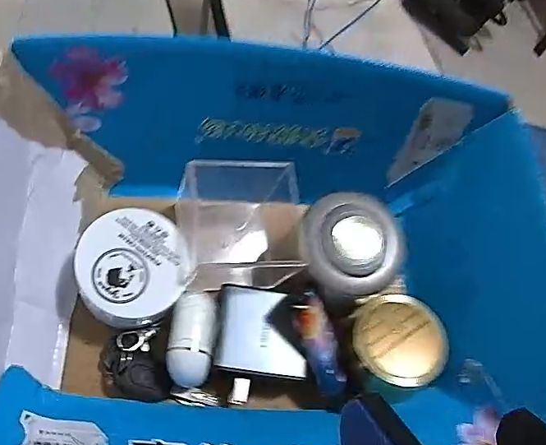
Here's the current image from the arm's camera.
Prompt: Now determine: the spot at pixel (408, 243) or the spot at pixel (96, 317), which is farther from the camera?
Response: spot at pixel (408, 243)

Prompt: Now determine: the spot at pixel (11, 315) or the spot at pixel (337, 141), which is farther from the camera?
Response: spot at pixel (337, 141)

Prompt: What's the straight distance from the spot at pixel (96, 317) over to the spot at pixel (511, 261)? In cm, please. Roughly is fine.
Response: 27

